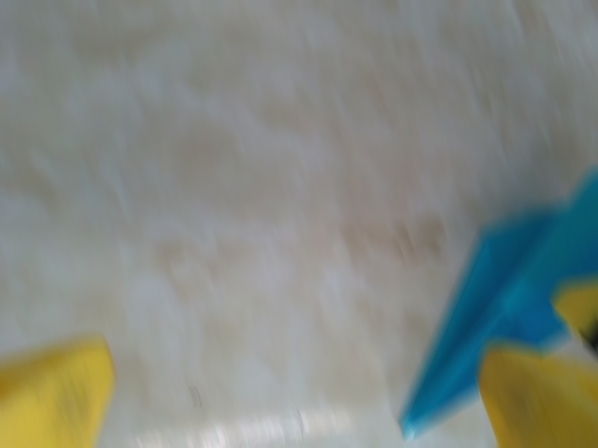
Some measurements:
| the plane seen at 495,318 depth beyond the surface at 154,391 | 2.5 inches |
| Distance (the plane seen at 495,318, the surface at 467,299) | 0.7 inches |
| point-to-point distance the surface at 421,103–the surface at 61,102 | 7.7 inches |
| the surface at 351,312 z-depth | 8.1 inches |
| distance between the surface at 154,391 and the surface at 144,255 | 2.4 inches |
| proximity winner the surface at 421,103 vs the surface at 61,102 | the surface at 61,102 |
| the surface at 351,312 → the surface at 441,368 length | 3.0 inches |
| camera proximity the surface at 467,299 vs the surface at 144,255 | the surface at 144,255 |
